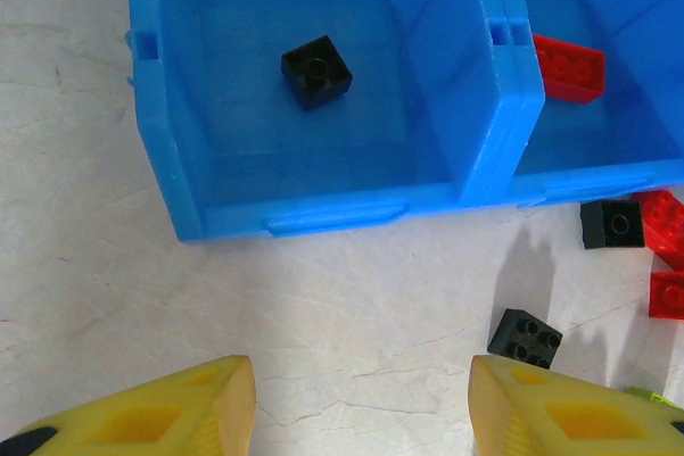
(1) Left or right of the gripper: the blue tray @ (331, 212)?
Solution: Left
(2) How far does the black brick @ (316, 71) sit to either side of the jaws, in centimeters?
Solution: 2.4 cm to the left
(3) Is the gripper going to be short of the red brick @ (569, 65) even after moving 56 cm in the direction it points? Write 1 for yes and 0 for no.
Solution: 0
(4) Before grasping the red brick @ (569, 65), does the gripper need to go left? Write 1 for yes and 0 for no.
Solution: 0
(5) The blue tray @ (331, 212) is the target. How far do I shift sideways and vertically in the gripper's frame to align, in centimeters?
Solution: 1.3 cm to the left and 2.3 cm down
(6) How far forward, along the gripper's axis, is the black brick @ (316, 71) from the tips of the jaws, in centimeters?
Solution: 20.7 cm
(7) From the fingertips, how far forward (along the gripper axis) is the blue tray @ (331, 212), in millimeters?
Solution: 126 mm
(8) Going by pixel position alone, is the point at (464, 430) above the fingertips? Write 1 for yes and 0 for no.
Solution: 0
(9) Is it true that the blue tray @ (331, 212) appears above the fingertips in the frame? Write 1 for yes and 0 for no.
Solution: 1
